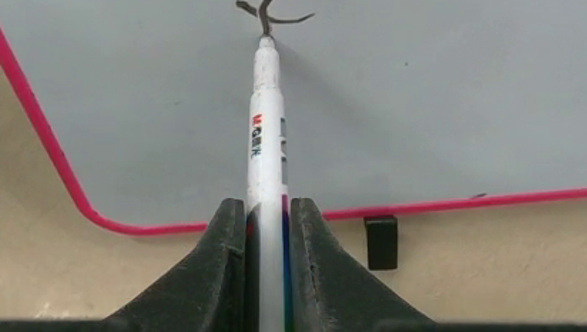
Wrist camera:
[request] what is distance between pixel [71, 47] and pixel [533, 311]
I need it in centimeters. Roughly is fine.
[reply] Approx. 23cm
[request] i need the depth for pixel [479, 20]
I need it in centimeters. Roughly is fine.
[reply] Approx. 20cm
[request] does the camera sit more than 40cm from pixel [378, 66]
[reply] No
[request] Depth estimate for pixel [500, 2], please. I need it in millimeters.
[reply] Approx. 192mm
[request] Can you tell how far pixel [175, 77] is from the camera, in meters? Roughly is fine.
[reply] Approx. 0.21m
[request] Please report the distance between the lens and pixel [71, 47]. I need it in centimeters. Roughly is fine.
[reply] Approx. 20cm
